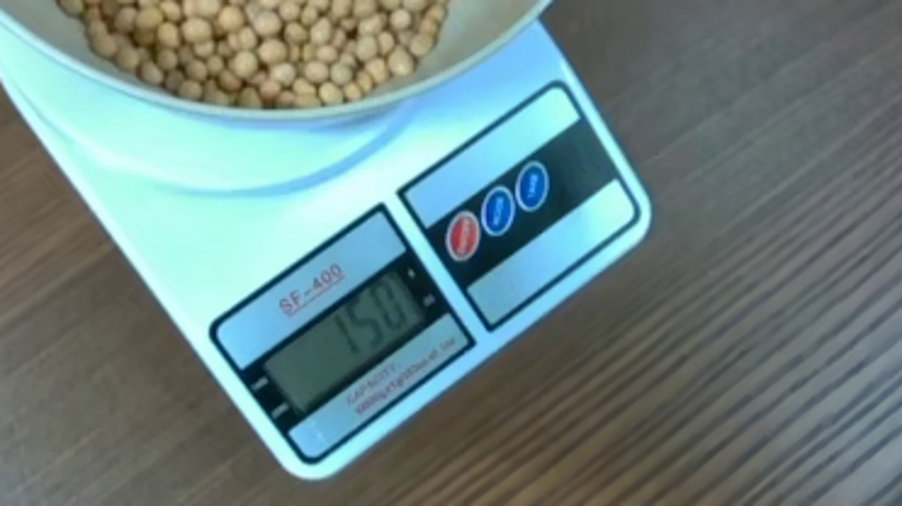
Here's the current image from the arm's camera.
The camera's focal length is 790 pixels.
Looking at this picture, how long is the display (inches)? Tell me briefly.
That's around 2.0 inches.
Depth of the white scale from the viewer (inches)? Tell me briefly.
I'd say 9.9 inches.
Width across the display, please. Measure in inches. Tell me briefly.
About 0.8 inches across.
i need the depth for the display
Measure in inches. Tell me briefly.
About 10.0 inches.
